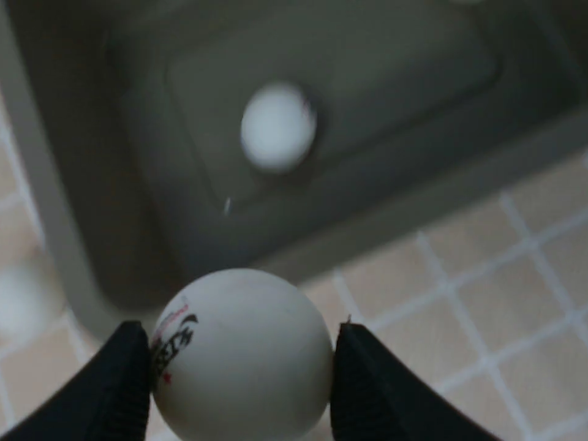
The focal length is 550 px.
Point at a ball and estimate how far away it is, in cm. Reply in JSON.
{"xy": [278, 118], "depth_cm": 27.4}
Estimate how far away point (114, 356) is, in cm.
9.8
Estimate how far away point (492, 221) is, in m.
0.288
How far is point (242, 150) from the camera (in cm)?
31.4
